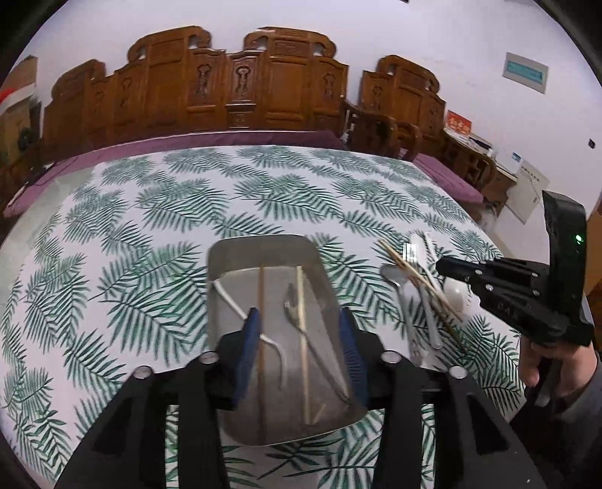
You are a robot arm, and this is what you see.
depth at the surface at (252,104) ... 1045 mm
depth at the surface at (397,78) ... 1069 mm
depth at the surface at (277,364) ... 212 mm
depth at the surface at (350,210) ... 434 mm
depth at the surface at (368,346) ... 84 mm
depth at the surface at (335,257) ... 336 mm
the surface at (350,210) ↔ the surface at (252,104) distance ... 1024 mm
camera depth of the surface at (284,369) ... 209 mm
